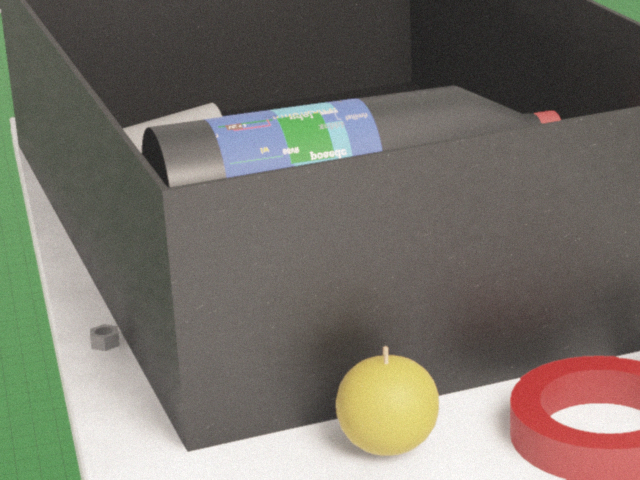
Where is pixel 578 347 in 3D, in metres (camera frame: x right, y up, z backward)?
(0.168, -0.070, -1.027)

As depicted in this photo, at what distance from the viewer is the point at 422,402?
3.006ft

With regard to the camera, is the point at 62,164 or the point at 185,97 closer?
the point at 62,164

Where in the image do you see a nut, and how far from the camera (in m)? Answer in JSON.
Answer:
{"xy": [104, 337], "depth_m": 1.080}

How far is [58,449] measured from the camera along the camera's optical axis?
2774mm

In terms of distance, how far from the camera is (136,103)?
1498 millimetres

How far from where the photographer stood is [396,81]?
158.3 centimetres

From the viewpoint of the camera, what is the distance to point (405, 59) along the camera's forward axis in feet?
5.174

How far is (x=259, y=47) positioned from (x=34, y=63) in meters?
0.298

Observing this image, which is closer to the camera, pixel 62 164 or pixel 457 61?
pixel 62 164

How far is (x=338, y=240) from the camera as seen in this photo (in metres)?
0.938

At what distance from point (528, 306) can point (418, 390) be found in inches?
4.80

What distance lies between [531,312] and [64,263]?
39.8 centimetres

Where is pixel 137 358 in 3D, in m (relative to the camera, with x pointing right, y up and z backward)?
(-0.123, -0.080, -1.065)

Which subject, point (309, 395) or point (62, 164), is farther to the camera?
point (62, 164)

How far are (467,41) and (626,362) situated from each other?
0.527 m

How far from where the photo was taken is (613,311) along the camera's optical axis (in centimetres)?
102.6

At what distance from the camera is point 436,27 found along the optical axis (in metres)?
1.503
